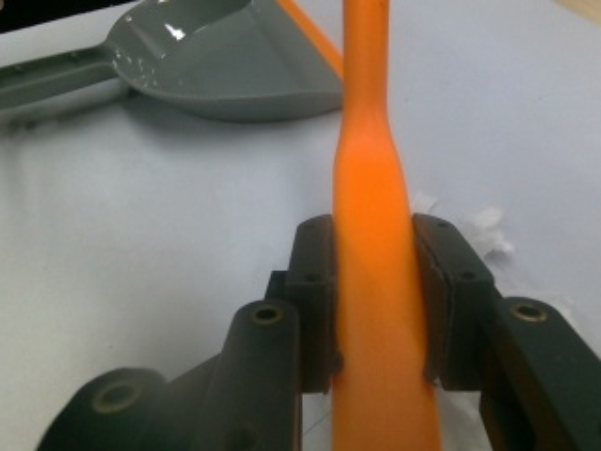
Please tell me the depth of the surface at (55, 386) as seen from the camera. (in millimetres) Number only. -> 180
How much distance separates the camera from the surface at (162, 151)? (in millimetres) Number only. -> 264
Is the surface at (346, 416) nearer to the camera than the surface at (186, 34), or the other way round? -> surface at (346, 416)
